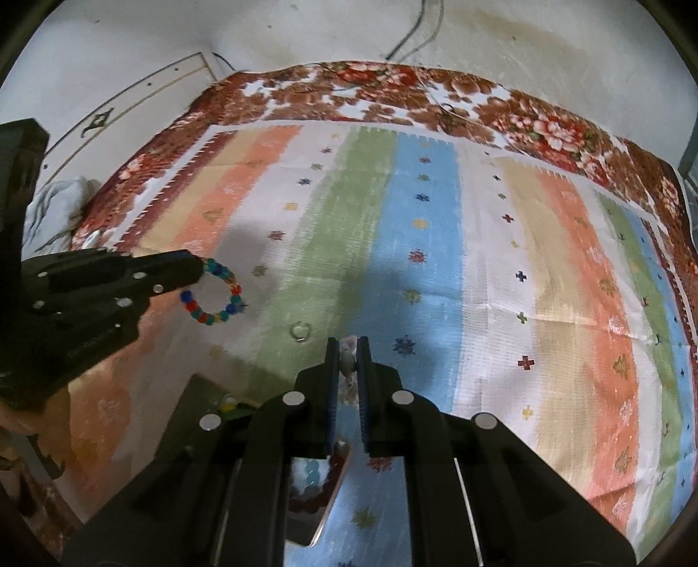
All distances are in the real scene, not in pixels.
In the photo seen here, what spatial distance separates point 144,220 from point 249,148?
270 millimetres

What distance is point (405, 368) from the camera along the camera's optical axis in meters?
0.248

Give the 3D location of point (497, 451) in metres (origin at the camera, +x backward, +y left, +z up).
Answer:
(-0.052, -0.039, -0.044)

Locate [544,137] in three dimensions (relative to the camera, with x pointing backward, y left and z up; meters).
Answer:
(-0.513, -0.542, 0.402)

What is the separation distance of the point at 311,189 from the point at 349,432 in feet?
1.133

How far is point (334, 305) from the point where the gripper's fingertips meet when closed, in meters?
0.164

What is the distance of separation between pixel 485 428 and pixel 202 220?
1.475 ft

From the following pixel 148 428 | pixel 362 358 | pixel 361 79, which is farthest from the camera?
pixel 361 79

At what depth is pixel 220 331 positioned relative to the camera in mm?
273

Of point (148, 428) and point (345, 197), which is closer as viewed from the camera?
point (148, 428)

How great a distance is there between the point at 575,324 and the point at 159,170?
2.886 feet

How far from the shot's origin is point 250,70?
814mm

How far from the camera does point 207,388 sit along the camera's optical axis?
17.8cm

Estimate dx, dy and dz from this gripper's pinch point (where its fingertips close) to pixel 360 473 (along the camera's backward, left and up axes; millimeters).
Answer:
(-63, -8, -131)

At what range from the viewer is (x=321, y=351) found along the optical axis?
26.1cm

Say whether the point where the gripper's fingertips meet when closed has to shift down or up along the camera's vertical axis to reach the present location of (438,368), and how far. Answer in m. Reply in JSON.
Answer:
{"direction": "down", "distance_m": 0.048}

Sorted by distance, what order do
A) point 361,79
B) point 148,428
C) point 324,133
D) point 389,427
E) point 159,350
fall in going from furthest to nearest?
point 361,79 → point 324,133 → point 159,350 → point 148,428 → point 389,427

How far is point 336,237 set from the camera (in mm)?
349

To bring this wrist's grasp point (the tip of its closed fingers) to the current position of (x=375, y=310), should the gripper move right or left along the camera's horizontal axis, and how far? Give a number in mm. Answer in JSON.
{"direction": "right", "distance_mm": 27}

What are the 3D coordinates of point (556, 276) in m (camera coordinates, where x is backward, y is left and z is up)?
(-0.295, -0.290, 0.008)

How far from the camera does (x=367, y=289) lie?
0.986 ft

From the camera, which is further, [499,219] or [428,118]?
[428,118]

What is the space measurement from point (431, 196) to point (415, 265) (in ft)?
0.463

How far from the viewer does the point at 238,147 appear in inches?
20.38

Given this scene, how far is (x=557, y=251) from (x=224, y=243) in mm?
500

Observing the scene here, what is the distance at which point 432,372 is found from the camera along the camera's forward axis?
0.243 meters

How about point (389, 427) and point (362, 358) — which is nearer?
point (389, 427)
